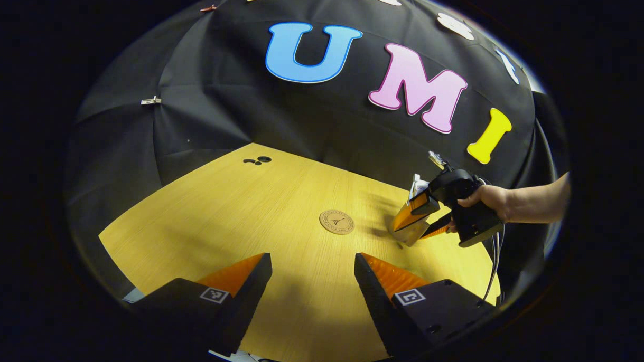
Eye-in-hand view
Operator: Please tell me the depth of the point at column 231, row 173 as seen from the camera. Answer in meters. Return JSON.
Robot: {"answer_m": 0.447}
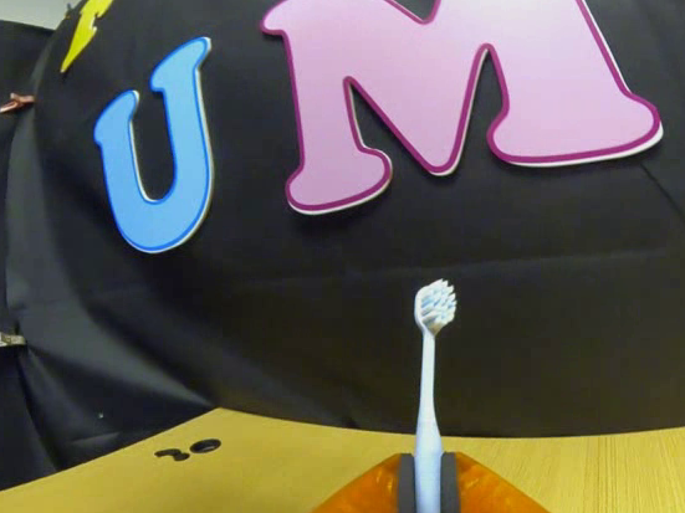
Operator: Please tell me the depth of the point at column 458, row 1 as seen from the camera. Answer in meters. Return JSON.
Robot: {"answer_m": 0.287}
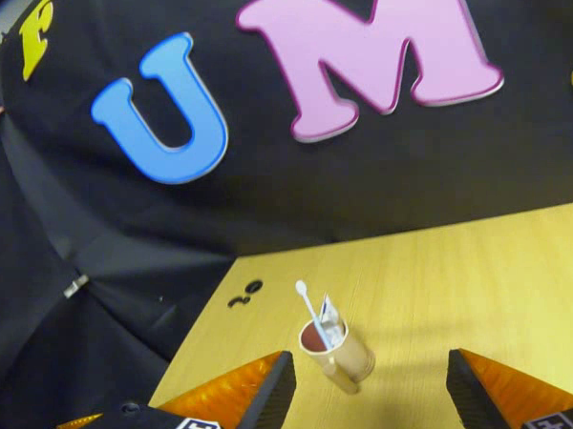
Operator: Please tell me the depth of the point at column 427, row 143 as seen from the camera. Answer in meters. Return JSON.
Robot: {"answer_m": 0.461}
